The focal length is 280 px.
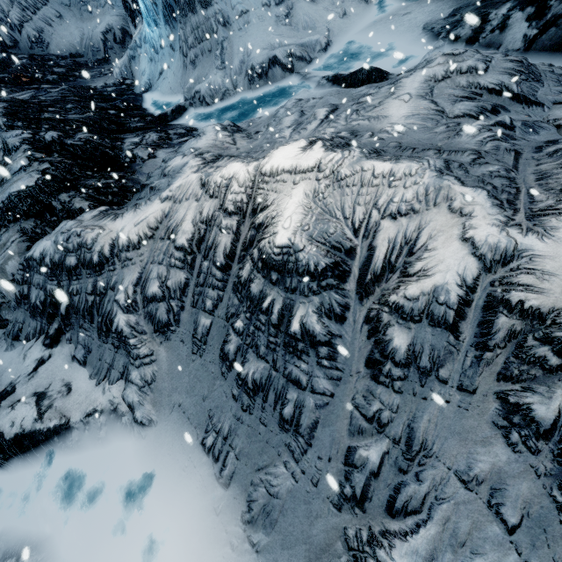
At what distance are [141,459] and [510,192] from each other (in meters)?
5.59

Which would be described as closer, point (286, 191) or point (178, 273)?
point (286, 191)

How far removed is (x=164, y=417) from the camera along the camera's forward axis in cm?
403

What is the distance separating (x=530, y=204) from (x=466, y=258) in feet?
2.84

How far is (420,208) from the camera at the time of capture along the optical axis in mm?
2844

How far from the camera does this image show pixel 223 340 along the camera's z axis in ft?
12.4

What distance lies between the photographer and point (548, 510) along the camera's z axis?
1.88 meters

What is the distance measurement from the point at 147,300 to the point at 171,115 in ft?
26.3

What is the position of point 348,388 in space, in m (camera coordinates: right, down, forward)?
(0.68, 1.09, 2.85)

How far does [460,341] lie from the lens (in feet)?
7.79

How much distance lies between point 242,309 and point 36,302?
15.5ft

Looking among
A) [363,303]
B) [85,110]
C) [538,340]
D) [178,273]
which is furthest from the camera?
[85,110]

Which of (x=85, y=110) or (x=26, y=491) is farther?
(x=85, y=110)

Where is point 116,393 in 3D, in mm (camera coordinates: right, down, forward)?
(-2582, 1769, 4406)

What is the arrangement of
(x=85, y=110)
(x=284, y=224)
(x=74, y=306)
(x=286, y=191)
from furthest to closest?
1. (x=85, y=110)
2. (x=74, y=306)
3. (x=286, y=191)
4. (x=284, y=224)

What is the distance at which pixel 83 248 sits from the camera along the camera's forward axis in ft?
16.3

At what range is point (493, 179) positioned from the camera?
9.73 feet

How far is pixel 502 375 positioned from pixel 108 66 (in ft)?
71.5

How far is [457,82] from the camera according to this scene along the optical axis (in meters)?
4.66

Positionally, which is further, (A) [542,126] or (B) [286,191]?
(A) [542,126]

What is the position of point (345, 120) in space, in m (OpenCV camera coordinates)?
(1.18, -2.93, 5.13)

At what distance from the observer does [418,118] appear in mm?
4336

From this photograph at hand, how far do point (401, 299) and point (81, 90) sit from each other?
1521 cm
